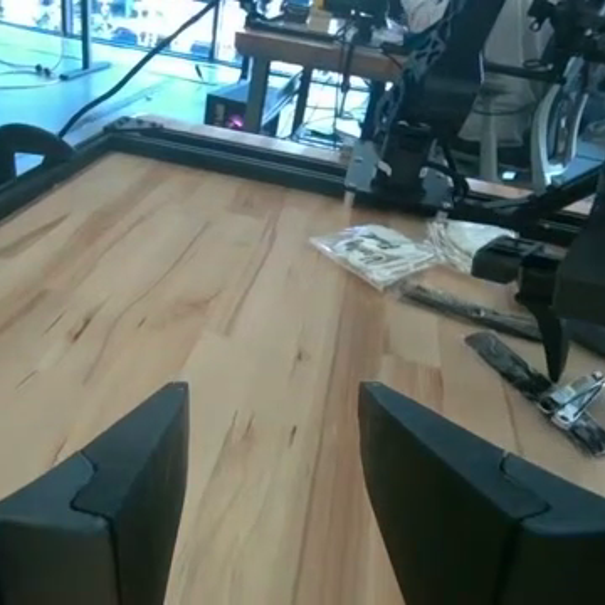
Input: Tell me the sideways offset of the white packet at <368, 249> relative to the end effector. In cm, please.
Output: 11.7 centimeters right.
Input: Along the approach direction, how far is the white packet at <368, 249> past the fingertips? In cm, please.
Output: 40.3 centimeters.
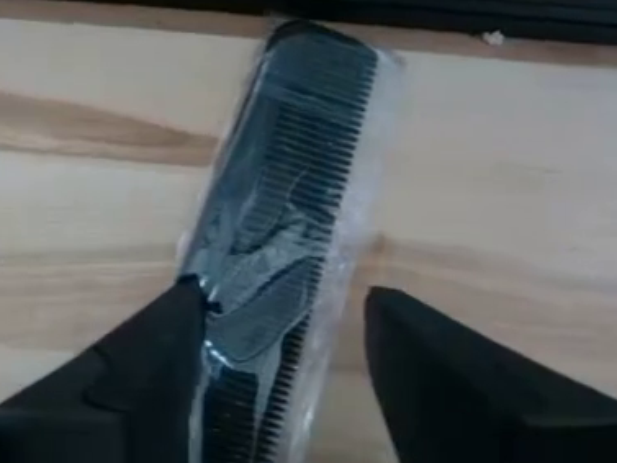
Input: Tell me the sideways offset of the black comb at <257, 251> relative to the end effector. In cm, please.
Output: 0.5 centimeters left.
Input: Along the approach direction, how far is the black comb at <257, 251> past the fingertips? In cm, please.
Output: 1.2 centimeters.
